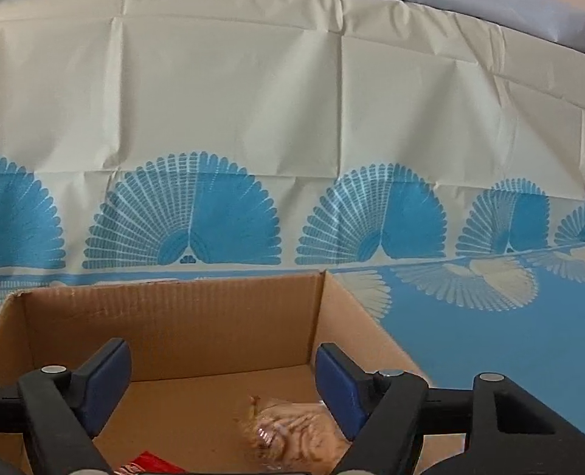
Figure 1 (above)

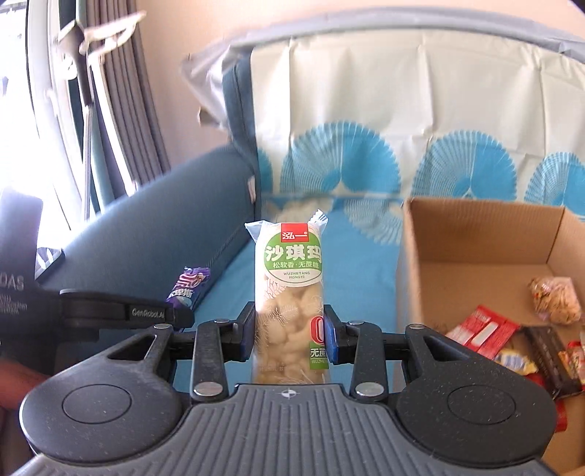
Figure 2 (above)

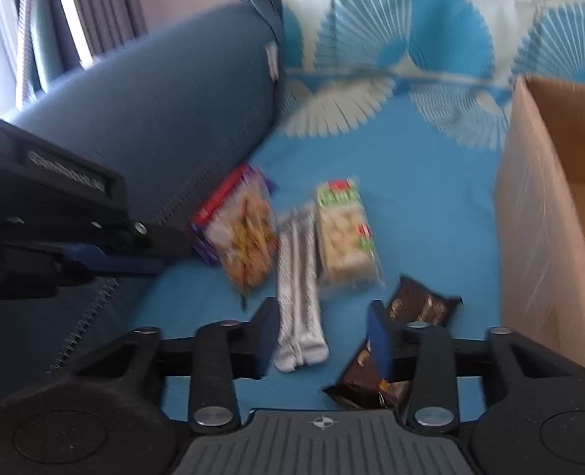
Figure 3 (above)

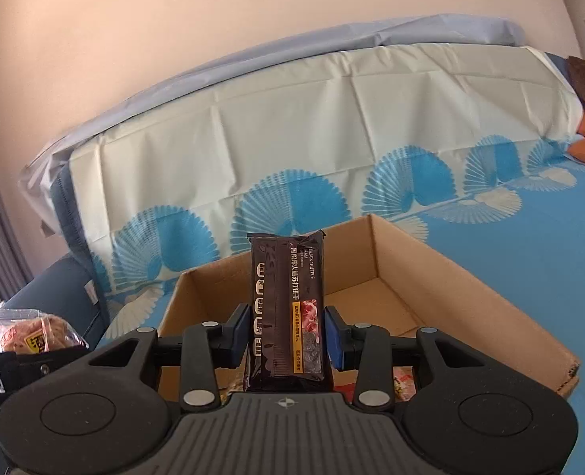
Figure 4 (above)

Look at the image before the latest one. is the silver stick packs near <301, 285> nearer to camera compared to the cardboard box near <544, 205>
nope
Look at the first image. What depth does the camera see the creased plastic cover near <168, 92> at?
around 56.8 cm
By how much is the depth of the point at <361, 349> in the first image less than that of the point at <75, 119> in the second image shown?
25.1 cm
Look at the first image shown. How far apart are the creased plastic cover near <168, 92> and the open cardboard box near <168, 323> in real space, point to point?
around 33.7 cm
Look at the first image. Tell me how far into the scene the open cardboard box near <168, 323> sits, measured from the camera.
around 37.3 cm
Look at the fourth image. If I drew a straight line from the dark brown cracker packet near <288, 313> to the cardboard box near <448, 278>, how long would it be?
around 18.2 cm
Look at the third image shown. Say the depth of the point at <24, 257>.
around 15.9 cm
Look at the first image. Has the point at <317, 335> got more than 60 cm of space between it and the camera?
nope
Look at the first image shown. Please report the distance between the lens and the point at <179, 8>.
around 55.9 cm
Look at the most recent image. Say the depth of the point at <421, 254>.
around 28.2 cm
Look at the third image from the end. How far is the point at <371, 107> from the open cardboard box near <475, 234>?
around 35.0 cm
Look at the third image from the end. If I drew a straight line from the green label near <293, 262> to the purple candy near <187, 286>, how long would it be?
around 16.4 cm
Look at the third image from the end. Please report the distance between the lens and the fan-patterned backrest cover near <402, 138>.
around 51.3 cm
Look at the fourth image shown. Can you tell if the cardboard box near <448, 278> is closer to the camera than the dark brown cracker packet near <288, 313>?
nope
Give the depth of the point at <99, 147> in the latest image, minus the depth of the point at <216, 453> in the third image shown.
53.7 cm
